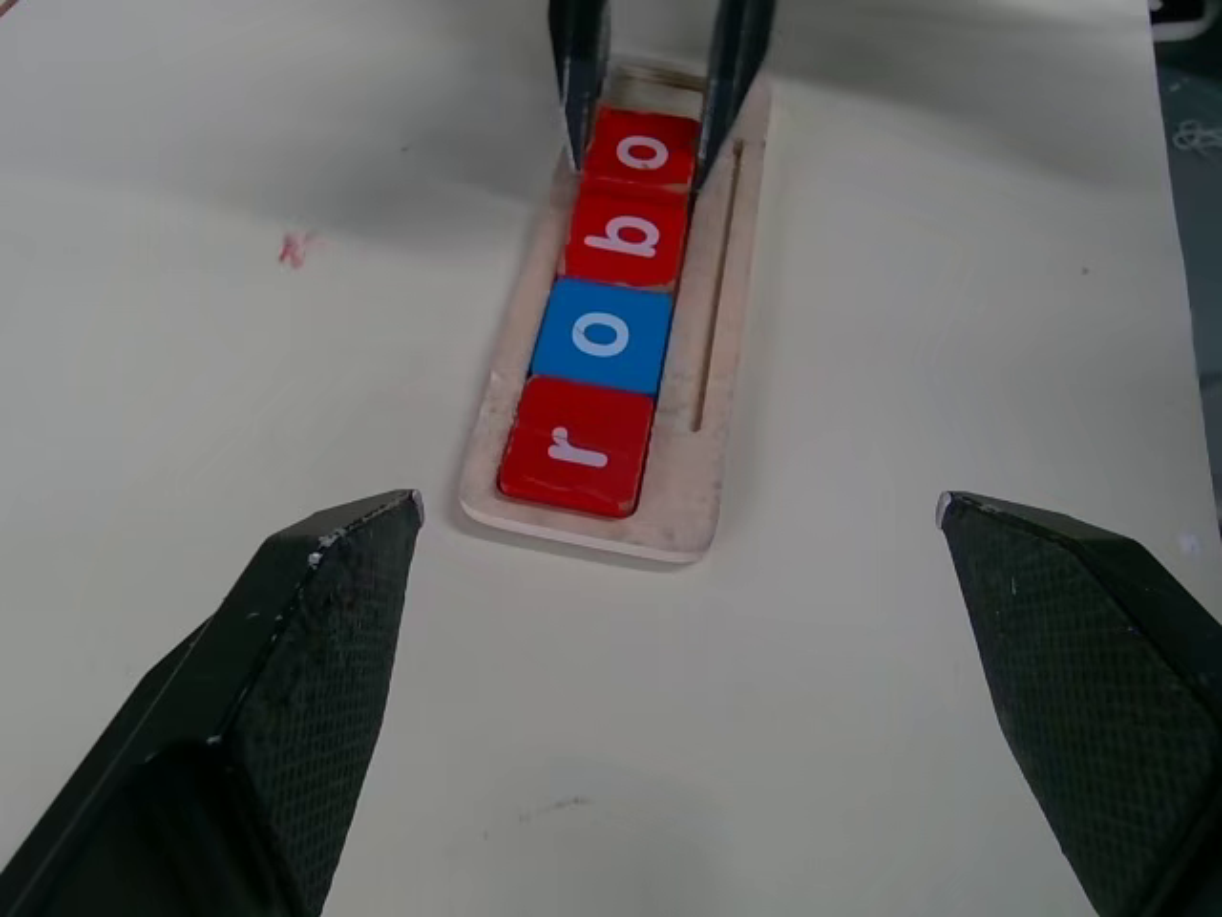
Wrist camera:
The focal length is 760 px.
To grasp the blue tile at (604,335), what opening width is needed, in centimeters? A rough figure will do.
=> 3 cm.
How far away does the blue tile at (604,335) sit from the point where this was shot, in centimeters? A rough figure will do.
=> 18 cm.
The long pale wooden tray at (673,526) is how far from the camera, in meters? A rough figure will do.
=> 0.17 m.
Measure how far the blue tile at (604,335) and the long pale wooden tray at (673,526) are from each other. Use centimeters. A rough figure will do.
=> 5 cm.
